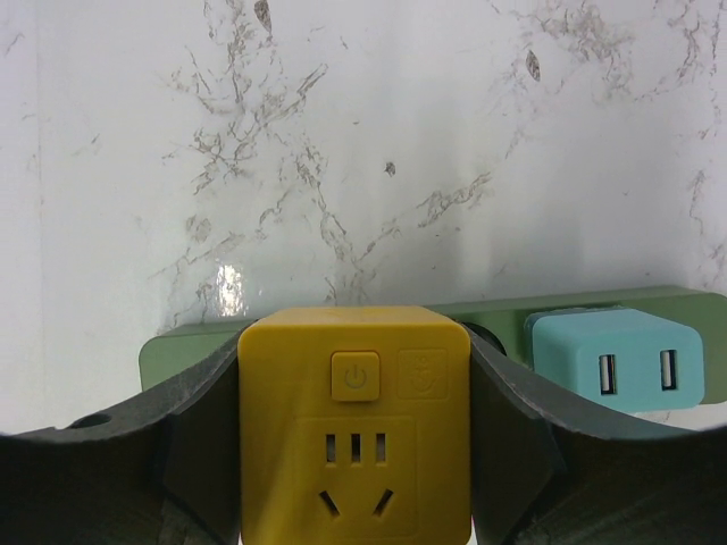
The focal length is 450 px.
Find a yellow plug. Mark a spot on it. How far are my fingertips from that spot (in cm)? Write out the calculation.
Where the fingertips would meet: pixel (355, 335), depth: about 14.9 cm
Yellow plug: pixel (354, 394), depth: about 10.6 cm
Ahead = object depth - fingertip depth = 10.6 - 14.9 = -4.3 cm
Right of the fingertips: about 0.0 cm
Down from the fingertips: about 0.8 cm
Distance = sqrt(ahead^2 + right^2 + down^2) = sqrt((-4.3)^2 + 0.0^2 + 0.8^2) = 4.4 cm
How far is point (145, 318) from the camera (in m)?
0.219
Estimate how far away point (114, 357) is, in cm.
22.0
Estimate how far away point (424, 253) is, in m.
0.209
